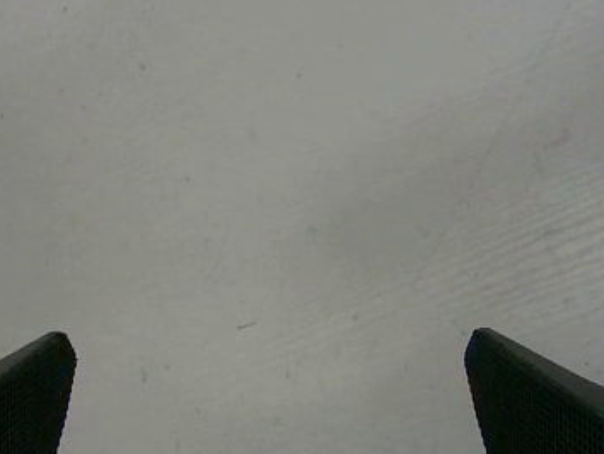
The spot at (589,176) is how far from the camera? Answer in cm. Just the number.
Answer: 24
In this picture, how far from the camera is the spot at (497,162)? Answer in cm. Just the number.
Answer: 26
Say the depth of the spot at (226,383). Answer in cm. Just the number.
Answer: 30
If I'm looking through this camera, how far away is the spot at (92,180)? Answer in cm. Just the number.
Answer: 35
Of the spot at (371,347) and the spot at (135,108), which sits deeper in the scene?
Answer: spot at (135,108)
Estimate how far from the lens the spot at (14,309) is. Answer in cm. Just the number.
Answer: 36
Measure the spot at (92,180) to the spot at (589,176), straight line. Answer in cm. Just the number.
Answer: 24
